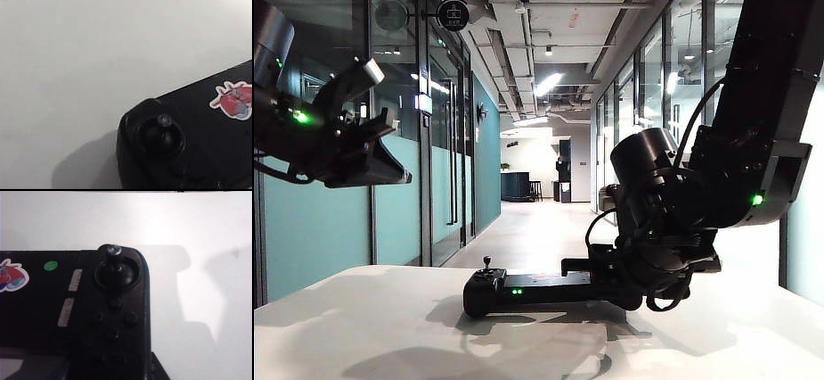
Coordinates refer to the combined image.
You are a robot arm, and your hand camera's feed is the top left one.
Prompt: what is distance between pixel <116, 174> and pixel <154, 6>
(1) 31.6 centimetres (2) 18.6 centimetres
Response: 2

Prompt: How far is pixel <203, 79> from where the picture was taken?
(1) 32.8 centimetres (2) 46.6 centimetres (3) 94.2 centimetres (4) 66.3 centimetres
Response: 1

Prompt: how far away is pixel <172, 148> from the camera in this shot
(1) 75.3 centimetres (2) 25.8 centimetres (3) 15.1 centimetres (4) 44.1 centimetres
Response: 2

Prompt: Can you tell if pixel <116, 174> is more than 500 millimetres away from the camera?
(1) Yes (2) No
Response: 2

